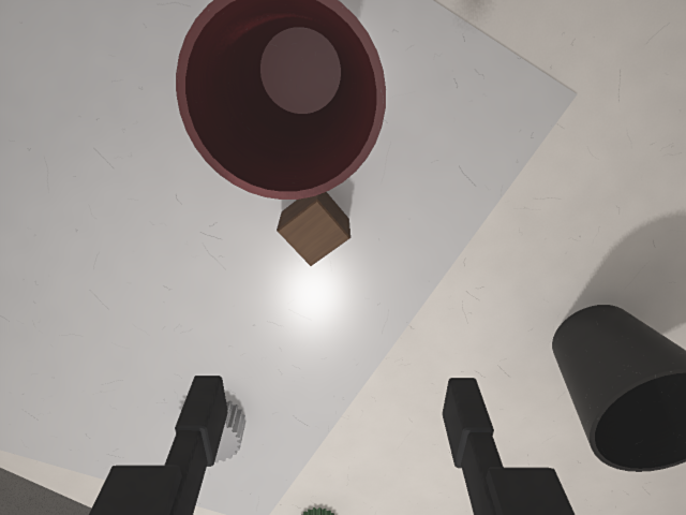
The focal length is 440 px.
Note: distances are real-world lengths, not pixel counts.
d(the spot at (173, 79), the spot at (622, 202)): 26.6 centimeters
depth reading for the block @ (314, 226): 23.8 centimeters
the cup @ (281, 93) observed depth: 23.0 centimeters
distant one of the spot at (421, 334), the spot at (526, 438): the spot at (526, 438)
the spot at (577, 60) camera range: 23.0 centimeters
the spot at (421, 334) / the block @ (314, 226) distance: 12.3 centimeters
